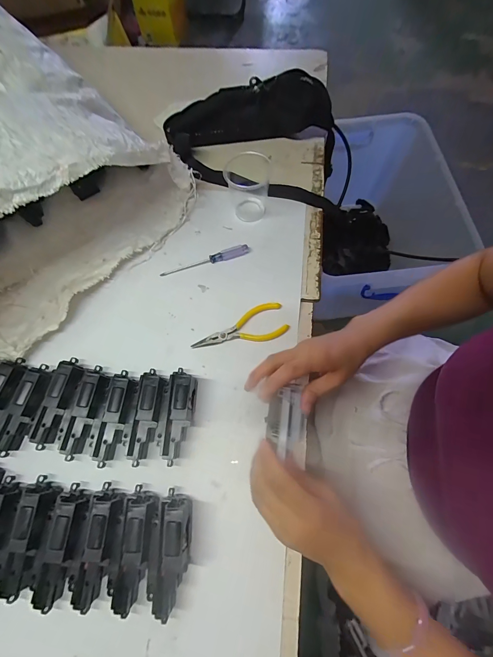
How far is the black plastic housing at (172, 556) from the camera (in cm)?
28.4
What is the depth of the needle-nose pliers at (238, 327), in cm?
37.7
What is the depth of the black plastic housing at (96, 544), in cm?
28.8
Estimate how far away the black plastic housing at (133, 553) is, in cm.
28.6
